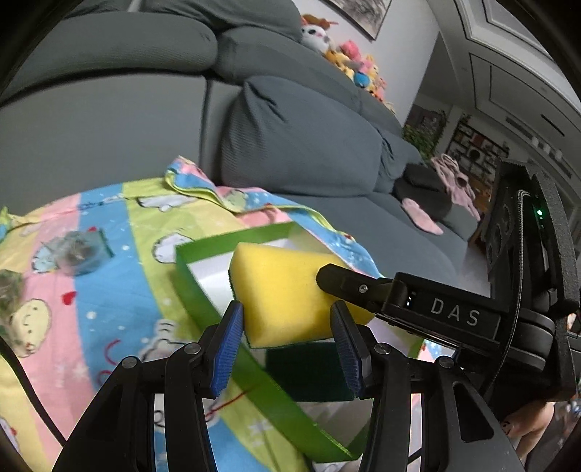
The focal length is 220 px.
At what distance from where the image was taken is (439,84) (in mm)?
2442

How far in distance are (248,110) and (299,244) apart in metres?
0.375

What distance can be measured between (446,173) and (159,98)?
5.314 ft

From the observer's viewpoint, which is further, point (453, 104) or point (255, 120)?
point (453, 104)

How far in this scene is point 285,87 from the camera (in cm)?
49.2

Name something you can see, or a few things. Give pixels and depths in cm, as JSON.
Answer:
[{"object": "yellow sponge", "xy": [291, 291], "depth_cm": 11.8}, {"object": "green box", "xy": [200, 293], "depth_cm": 19.6}, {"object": "patterned blanket", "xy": [109, 261], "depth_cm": 26.1}]

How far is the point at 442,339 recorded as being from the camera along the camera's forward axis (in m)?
0.064

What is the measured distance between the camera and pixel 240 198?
51.1 centimetres

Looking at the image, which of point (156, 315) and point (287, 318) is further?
point (156, 315)

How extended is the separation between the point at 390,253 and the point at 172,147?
2.157ft

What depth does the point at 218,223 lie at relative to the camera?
0.414 meters

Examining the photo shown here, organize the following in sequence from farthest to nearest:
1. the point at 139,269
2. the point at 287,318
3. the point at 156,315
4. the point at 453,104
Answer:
the point at 453,104 → the point at 139,269 → the point at 156,315 → the point at 287,318

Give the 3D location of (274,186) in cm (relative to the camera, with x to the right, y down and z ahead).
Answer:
(-3.8, -17.0, 59.1)

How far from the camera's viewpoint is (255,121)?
47.9 cm

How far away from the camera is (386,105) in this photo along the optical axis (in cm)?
115.6

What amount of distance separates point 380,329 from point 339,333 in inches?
9.23

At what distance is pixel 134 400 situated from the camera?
46mm

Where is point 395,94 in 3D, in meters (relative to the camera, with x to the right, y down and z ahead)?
(0.846, -1.214, 1.306)
